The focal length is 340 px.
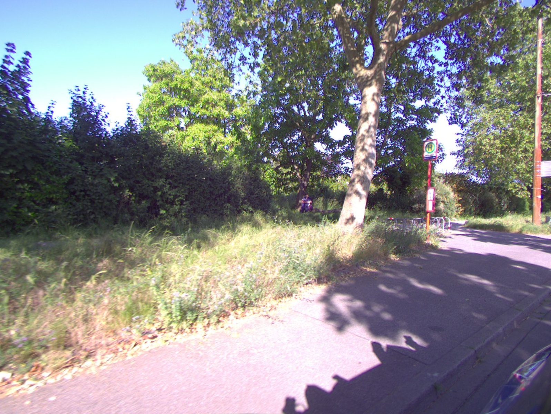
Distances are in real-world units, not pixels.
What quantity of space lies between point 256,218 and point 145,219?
13.5 ft

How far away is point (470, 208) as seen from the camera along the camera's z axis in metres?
28.8

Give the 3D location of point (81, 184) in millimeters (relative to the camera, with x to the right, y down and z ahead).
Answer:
(-5094, -561, 8600)

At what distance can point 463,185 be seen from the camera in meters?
27.5

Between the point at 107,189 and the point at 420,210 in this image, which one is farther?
the point at 420,210

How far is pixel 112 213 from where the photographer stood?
9145 mm

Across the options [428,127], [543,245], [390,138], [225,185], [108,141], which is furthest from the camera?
[390,138]

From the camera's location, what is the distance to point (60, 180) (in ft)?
27.3

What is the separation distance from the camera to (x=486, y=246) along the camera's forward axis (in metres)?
11.2

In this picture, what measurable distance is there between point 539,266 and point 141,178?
33.3 feet

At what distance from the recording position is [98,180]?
29.1ft

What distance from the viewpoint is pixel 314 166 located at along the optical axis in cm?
2502

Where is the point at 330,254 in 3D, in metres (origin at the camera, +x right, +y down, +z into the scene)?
(1.01, 0.84, 6.51)

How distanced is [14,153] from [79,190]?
5.39 feet

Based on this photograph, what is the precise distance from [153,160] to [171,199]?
1276 millimetres

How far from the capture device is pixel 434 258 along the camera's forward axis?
851cm

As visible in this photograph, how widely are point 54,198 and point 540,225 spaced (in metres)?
21.0

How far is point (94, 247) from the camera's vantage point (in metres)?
5.55

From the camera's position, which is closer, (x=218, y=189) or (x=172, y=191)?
(x=172, y=191)

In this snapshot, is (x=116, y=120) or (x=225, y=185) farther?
(x=225, y=185)

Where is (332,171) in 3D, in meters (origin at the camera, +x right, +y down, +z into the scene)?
(4.34, -2.59, 26.59)

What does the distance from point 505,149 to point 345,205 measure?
2039 centimetres

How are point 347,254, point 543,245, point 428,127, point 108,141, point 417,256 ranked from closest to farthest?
1. point 347,254
2. point 417,256
3. point 108,141
4. point 543,245
5. point 428,127
